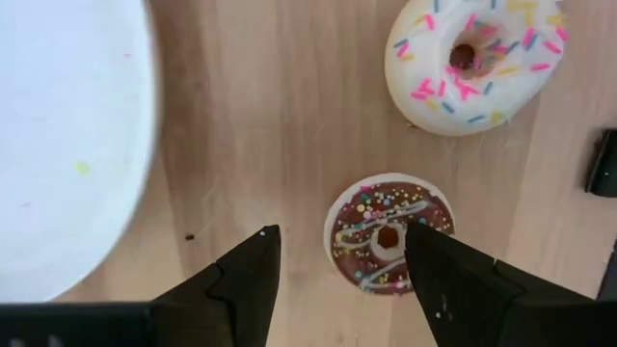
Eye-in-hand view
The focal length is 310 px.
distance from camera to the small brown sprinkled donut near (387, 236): 111 mm
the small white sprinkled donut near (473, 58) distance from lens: 102 mm
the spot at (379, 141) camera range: 116 mm
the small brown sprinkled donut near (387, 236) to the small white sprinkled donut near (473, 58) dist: 67 mm
